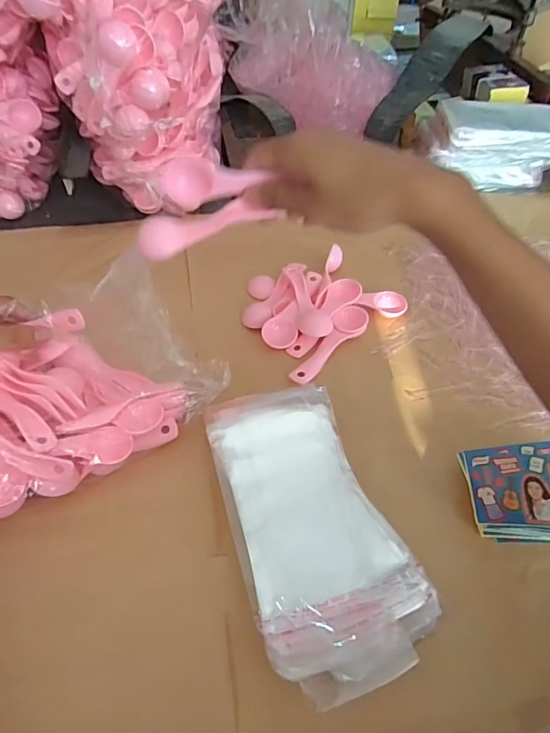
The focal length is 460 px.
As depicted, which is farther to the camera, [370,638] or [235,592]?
[235,592]

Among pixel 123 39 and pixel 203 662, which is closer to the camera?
pixel 203 662

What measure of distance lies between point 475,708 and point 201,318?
0.39 meters

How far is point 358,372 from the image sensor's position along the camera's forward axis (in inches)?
17.92

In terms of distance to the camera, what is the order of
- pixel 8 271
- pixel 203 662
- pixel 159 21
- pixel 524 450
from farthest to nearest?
pixel 8 271
pixel 159 21
pixel 524 450
pixel 203 662

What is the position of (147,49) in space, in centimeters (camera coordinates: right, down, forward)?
(-12.9, -32.1, 46.8)

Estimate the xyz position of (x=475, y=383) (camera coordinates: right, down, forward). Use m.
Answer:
(0.192, 0.016, 0.444)

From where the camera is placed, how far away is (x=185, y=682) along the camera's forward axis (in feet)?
0.98

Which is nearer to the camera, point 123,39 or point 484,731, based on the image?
point 484,731

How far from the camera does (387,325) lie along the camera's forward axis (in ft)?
1.64

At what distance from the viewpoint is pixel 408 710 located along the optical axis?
28.7 cm

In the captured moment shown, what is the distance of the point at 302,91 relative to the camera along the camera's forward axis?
0.62 meters

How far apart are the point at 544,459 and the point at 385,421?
128 millimetres

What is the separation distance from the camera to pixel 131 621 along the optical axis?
33.0 cm

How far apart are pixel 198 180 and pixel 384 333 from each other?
25.4 cm

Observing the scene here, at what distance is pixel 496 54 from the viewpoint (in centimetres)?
79.2

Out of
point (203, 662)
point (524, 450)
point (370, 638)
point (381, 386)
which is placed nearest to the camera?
point (370, 638)

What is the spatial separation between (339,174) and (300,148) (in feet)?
0.10

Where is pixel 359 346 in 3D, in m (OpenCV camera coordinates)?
(0.087, -0.021, 0.475)

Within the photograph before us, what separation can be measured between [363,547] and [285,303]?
0.881 feet

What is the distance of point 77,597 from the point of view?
13.53 inches

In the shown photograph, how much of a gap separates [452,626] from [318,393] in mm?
190

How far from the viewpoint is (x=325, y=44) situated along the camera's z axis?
22.67 inches
